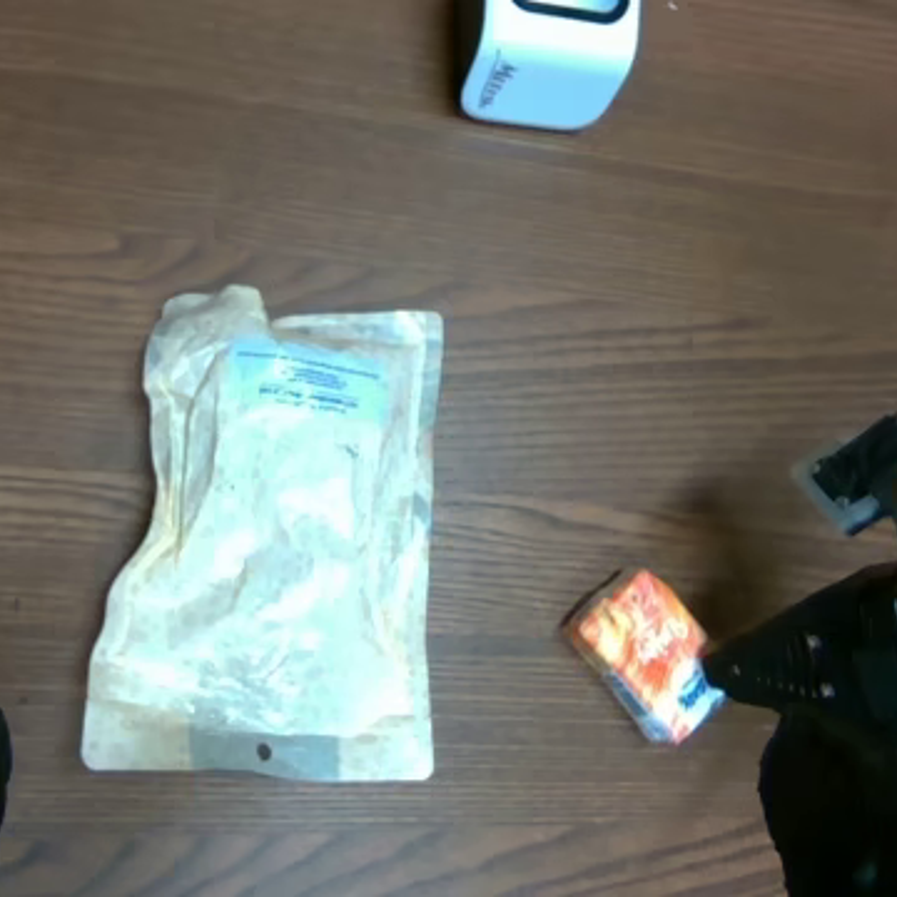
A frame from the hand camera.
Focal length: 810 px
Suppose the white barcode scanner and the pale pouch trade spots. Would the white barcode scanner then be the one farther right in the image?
no
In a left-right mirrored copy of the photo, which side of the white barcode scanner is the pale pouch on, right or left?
right
